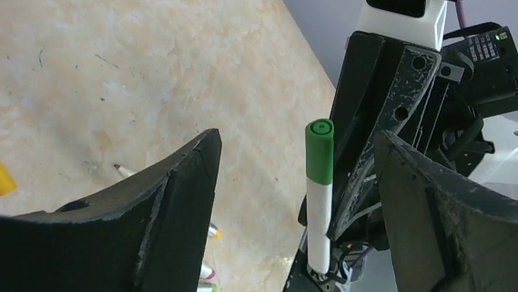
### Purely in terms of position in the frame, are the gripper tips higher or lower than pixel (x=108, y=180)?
Higher

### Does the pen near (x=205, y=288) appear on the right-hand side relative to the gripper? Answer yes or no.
No

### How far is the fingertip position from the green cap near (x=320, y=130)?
About 1.0 cm

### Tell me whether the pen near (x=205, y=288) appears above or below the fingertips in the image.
Below

